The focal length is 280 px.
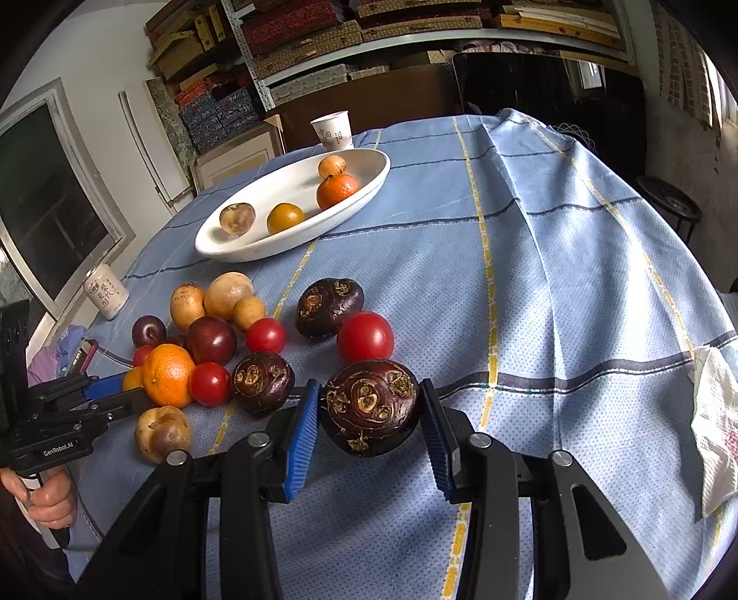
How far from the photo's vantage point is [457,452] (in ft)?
0.230

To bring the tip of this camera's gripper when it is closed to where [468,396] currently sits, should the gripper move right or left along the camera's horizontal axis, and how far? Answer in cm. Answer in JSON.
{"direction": "right", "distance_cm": 4.4}

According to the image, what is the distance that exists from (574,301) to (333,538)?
0.612 feet

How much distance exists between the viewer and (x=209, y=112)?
115.0 centimetres

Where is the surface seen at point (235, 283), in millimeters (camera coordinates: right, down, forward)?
(-112, -26, 217)

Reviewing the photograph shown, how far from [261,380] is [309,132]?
1.392 m

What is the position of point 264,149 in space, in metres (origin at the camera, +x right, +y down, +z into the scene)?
(-0.537, -0.838, 1.191)

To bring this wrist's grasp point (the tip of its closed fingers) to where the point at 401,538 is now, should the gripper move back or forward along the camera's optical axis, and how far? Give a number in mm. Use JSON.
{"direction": "back", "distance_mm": 36}

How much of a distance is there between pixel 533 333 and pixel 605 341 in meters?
0.047

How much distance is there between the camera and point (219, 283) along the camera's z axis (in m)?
0.213

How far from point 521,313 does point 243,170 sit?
1.578m

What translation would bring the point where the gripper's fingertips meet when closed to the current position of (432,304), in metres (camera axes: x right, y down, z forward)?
(0.038, -0.043, 0.051)

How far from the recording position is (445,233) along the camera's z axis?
22.7cm

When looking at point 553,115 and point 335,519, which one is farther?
point 553,115

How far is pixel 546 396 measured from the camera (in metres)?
0.117

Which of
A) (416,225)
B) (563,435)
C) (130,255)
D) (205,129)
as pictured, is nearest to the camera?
(563,435)

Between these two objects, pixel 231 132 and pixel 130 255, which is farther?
pixel 231 132

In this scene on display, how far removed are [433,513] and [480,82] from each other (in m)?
1.352

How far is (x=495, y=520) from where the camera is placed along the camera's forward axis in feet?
0.145

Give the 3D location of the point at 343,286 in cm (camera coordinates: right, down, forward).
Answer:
(-1.8, -1.8, 18.2)

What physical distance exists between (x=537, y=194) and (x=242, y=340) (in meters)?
0.306

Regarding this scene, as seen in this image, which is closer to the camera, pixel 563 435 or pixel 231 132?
pixel 563 435

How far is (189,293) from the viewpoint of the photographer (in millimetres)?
201

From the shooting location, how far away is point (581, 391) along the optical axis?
0.357ft

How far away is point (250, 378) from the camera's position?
151 mm

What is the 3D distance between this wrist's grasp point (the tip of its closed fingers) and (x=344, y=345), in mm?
32

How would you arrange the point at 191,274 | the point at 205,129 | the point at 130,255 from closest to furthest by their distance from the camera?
the point at 191,274 → the point at 130,255 → the point at 205,129
